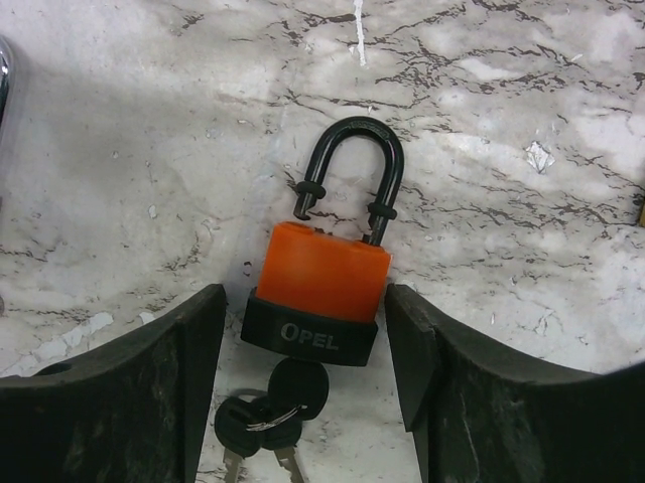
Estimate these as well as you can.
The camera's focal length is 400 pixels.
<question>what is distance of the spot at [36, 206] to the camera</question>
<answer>14.5 centimetres</answer>
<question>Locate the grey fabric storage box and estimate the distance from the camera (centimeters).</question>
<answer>There isn't a grey fabric storage box in this view.</answer>
